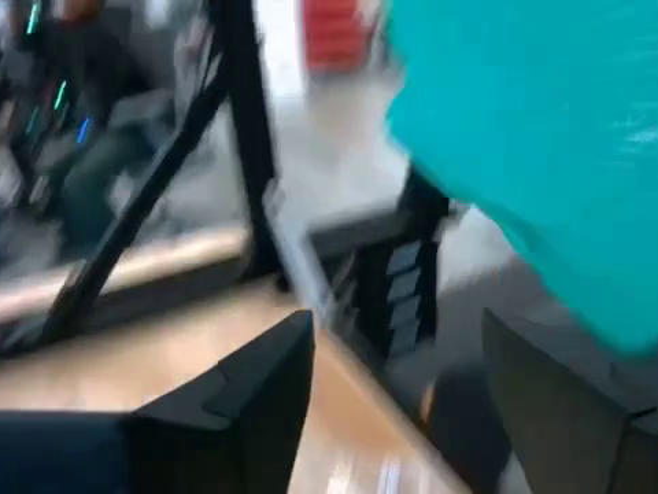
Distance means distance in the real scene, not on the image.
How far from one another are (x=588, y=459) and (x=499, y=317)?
0.114ft

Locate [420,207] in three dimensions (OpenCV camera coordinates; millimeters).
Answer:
(127, -54, 611)

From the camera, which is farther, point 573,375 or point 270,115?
point 270,115

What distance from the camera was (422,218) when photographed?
60.0cm

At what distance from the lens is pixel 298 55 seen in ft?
13.868

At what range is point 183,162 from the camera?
453 millimetres

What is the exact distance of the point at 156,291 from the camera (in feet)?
1.635

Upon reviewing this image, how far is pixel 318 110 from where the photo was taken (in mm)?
4419

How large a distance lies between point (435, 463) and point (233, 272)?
0.317m

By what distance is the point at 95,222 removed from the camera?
7.385ft

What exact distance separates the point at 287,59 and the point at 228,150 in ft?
13.466

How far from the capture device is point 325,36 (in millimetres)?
4242

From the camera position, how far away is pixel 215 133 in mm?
451

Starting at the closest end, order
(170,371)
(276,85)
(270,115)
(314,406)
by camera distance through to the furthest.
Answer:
(314,406)
(170,371)
(270,115)
(276,85)

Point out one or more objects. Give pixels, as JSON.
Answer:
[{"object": "bandage", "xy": [555, 151]}]

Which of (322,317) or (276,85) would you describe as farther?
(276,85)

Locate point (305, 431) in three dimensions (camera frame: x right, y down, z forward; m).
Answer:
(-0.017, 0.137, 0.329)

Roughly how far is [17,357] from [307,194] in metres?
2.464
